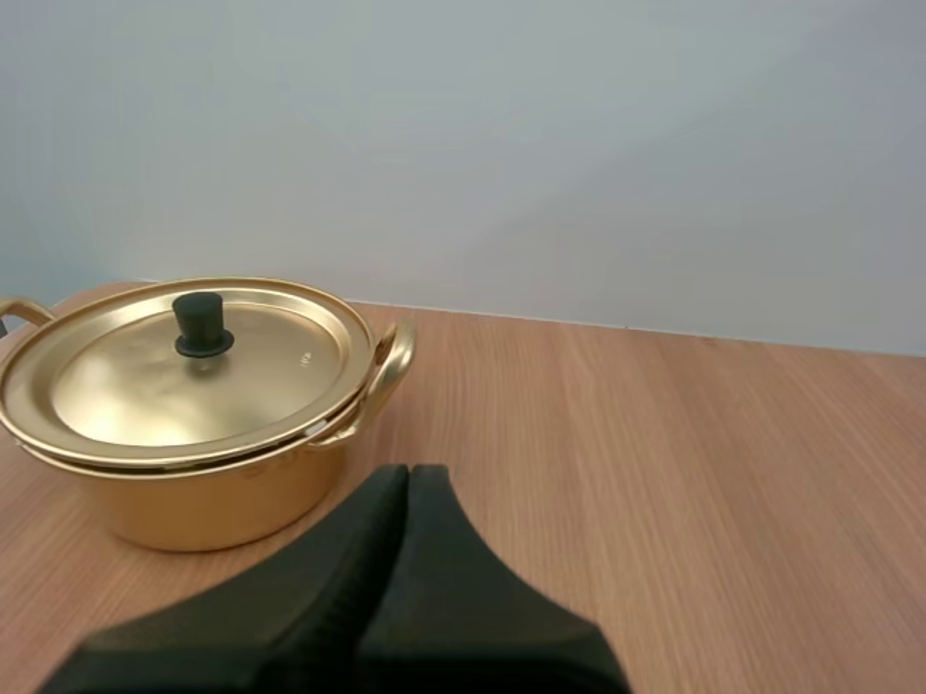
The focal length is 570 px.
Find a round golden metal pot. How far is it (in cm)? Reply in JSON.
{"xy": [203, 499], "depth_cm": 22.8}
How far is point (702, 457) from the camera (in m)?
0.354
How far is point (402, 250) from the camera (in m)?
0.476
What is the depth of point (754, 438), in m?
0.374
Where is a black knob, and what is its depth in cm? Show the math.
Pixel: (203, 324)
Edge pixels: (201, 293), (205, 358)
Span in pixels = √((205 - 201)² + (358 - 293)²) = 65 px
Physical span ≈ 2.9 cm
Depth = focal length × physical span / span in pixels = 570 × 2.9 / 65 = 25.4 cm
